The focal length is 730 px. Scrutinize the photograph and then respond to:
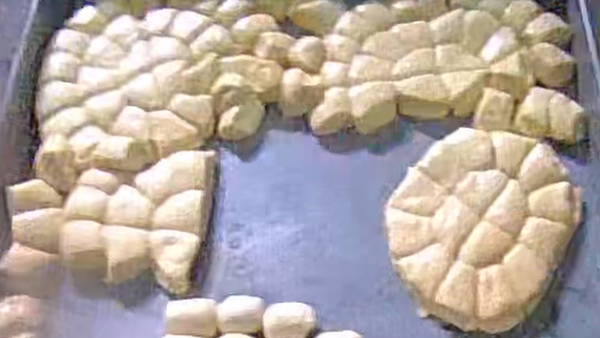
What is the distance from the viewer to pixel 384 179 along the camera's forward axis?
2.118ft

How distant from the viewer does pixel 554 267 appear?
1.923 feet

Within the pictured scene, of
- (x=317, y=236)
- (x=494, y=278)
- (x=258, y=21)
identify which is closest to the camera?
(x=494, y=278)

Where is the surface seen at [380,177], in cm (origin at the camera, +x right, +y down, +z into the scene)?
(7.1, 0.7, 64.7)

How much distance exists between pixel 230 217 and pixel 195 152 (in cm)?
6.7

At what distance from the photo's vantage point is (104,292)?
23.83 inches

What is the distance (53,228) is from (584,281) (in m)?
0.43

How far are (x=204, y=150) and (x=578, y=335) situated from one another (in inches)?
13.82

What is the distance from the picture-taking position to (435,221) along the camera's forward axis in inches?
23.64

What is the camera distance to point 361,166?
65.4cm

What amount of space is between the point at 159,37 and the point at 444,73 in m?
0.27

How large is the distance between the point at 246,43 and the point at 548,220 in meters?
0.31

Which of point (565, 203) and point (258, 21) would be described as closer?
point (565, 203)

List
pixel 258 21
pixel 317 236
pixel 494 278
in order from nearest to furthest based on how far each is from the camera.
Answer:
pixel 494 278 → pixel 317 236 → pixel 258 21

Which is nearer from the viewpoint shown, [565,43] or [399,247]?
[399,247]

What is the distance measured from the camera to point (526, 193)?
605 mm

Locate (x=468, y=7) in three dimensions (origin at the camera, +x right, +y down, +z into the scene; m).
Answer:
(0.160, -0.154, 0.686)

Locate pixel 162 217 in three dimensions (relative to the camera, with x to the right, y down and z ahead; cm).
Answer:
(-11.2, 4.0, 61.3)

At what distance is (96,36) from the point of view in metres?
0.70

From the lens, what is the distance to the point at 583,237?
596 mm

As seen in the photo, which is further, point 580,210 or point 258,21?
point 258,21

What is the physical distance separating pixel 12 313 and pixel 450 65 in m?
0.42

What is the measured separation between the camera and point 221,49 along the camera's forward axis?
681 mm
